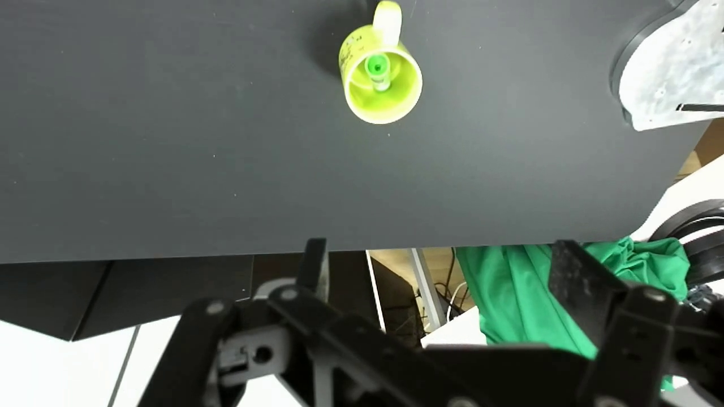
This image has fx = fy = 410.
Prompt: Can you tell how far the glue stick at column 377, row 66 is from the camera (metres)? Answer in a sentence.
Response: From the lens, the glue stick at column 377, row 66 is about 0.444m away.

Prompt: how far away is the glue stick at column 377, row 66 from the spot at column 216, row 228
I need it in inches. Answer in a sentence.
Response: distance from the spot at column 216, row 228 to the glue stick at column 377, row 66 is roughly 15.0in

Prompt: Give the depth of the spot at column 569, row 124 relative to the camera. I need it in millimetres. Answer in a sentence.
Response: The spot at column 569, row 124 appears at a camera distance of 635mm.

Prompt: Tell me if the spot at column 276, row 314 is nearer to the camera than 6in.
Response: yep

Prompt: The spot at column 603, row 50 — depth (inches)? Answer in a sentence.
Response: From the viewpoint of this photo, the spot at column 603, row 50 is 22.3in away.

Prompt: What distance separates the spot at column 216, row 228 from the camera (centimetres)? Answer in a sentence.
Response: In camera coordinates, the spot at column 216, row 228 has a depth of 66.6cm.

